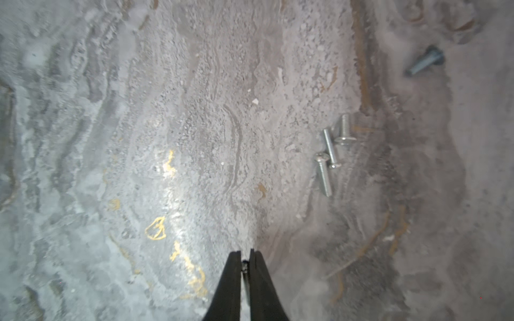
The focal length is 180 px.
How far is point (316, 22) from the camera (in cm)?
10.6
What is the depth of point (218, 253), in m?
0.116
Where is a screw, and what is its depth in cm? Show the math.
Pixel: (322, 157)
Opposite edges: (321, 152), (324, 194)
Apparent size = sqrt((324 - 321)**2 + (194 - 152)**2) = 42 px
Physical size ~ 2.4 cm
Distance = focal length * physical size / apparent size = 180 * 2.4 / 42 = 10.3 cm
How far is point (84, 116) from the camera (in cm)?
12.1
